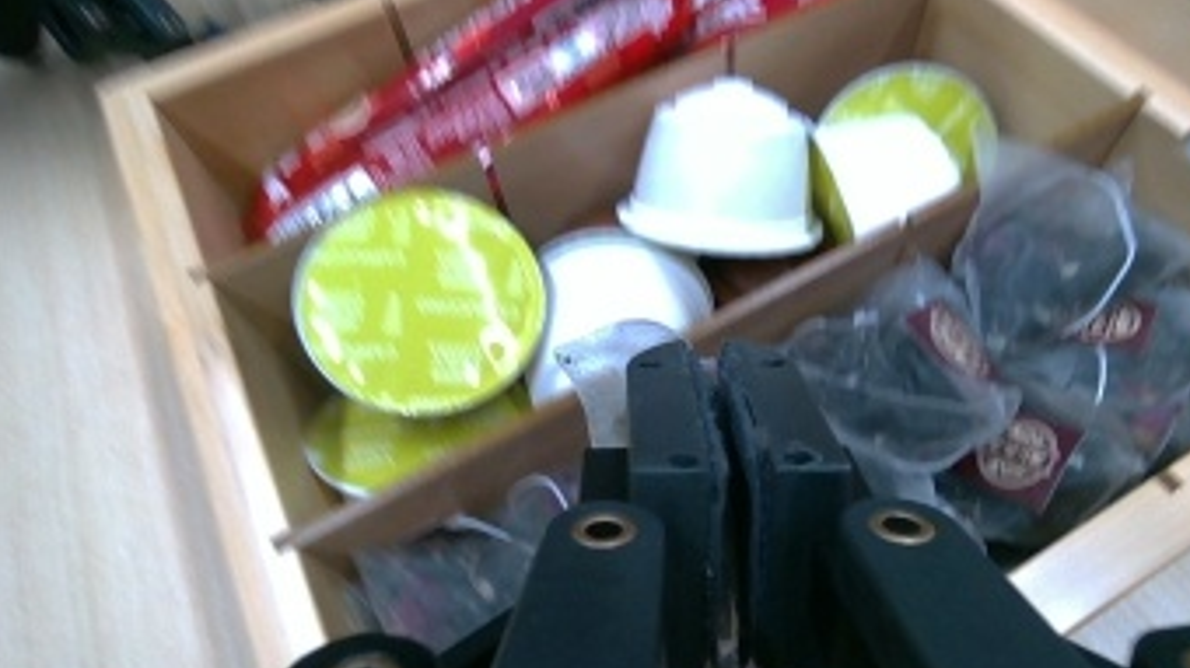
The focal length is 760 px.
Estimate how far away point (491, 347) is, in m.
0.166
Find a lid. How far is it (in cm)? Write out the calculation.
Position in the image: (414, 295)
Opposite edges: (312, 359), (531, 250)
Apparent size = √((531 − 312)² + (359 − 250)²) = 245 px
Physical size ≈ 5.3 cm
Depth = focal length × physical size ÷ apparent size = 760 × 5.3 ÷ 245 = 16.4 cm
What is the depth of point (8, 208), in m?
0.286
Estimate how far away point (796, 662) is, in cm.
7.9
